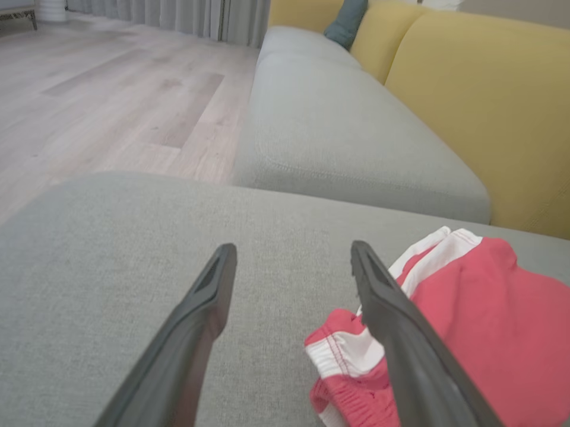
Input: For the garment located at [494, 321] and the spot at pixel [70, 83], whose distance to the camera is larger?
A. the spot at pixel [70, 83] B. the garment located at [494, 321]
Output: A
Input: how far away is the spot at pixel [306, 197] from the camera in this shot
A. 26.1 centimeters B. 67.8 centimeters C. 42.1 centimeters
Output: C
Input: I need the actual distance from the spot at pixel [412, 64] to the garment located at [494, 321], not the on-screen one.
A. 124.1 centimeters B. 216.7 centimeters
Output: A
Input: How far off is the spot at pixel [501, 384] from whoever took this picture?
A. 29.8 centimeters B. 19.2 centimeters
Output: B
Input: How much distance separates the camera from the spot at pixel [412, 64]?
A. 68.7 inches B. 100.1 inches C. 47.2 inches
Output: C
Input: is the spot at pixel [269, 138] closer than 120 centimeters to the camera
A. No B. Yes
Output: B
